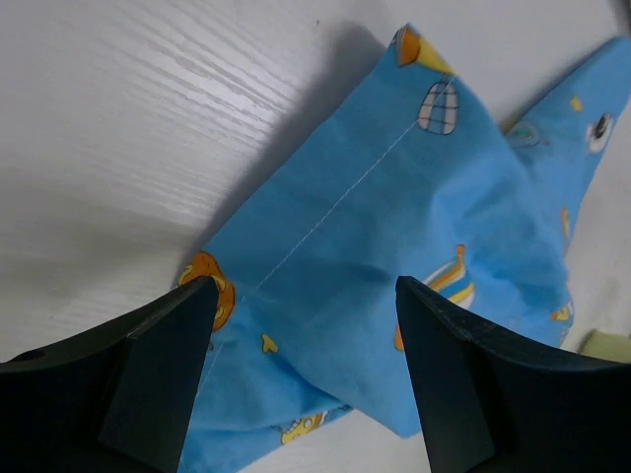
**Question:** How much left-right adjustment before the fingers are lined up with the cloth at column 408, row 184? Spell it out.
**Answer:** Four centimetres right

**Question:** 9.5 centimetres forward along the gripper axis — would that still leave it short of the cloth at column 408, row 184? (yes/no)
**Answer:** No

